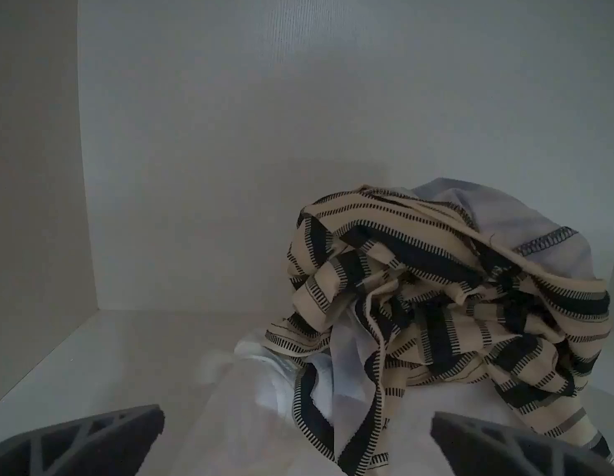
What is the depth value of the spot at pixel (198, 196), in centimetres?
approximately 65.3 centimetres

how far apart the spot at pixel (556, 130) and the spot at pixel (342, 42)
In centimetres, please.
approximately 38.7 centimetres

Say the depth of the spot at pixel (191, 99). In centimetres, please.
approximately 62.4 centimetres

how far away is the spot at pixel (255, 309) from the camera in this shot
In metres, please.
approximately 0.699 metres

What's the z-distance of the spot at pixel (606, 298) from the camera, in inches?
approximately 9.1 inches

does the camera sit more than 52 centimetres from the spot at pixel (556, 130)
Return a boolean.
true

